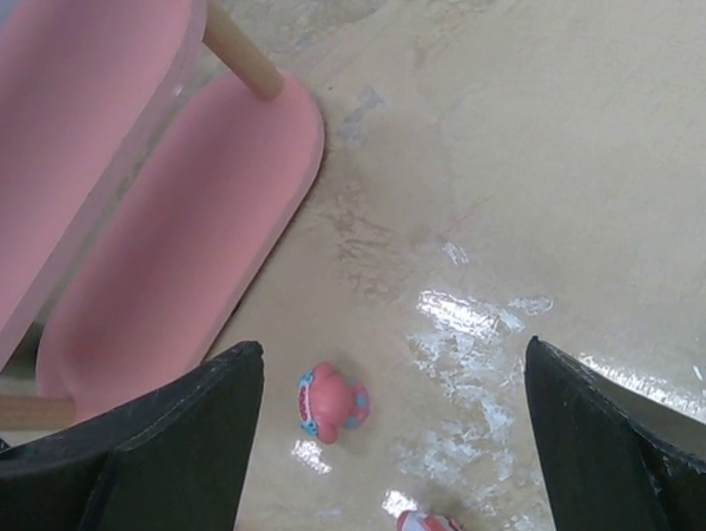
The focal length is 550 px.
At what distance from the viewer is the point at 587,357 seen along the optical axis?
1.216 ft

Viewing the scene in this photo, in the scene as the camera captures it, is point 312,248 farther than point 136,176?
No

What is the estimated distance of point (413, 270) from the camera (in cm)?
44.5

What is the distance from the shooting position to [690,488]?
0.06m

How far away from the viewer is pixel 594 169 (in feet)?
1.33

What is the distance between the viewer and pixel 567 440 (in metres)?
0.11

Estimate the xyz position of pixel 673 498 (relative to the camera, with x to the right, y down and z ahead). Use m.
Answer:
(0.041, 0.030, 0.065)

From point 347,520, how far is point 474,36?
422 millimetres

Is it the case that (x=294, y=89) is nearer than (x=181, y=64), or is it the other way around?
(x=181, y=64)

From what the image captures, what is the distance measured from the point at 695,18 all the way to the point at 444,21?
0.21 m

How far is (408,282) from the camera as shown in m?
0.44

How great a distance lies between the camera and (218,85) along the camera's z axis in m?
0.56

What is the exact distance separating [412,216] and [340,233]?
67 mm

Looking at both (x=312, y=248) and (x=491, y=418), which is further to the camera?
(x=312, y=248)

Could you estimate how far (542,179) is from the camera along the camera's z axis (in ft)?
1.38

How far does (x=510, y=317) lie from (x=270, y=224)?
220 mm

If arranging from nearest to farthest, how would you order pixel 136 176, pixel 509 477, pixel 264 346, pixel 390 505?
1. pixel 509 477
2. pixel 390 505
3. pixel 264 346
4. pixel 136 176

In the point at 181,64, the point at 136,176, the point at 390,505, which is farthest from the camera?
the point at 136,176

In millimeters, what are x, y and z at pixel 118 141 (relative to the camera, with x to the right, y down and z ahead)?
(-138, -73, 334)

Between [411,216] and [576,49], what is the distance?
0.19 meters

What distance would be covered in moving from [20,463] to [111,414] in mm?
27

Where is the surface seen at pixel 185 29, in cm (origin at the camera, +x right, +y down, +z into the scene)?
(-10.0, -14.2, 34.0)

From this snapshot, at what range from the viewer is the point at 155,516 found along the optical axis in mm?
85
